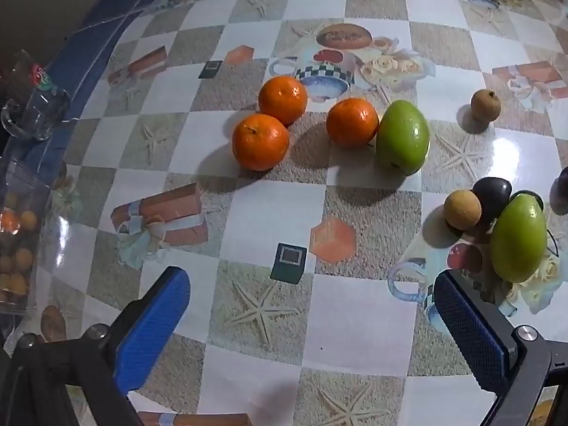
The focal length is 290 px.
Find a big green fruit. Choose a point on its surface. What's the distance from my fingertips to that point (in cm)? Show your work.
Where the fingertips would meet: at (308, 259), depth ≈ 13.1 cm
Big green fruit: at (404, 129), depth ≈ 17.2 cm
Ahead = object depth − fingertip depth = 17.2 − 13.1 = 4.1 cm
Right of the fingertips ≈ 5.9 cm
Down from the fingertips ≈ -6.7 cm
Distance = √(ahead² + right² + down²) = √(4.1² + 5.9² + (-6.7)²) = 9.8 cm
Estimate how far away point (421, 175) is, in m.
0.195
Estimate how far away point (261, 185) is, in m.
0.208
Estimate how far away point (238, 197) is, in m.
0.207
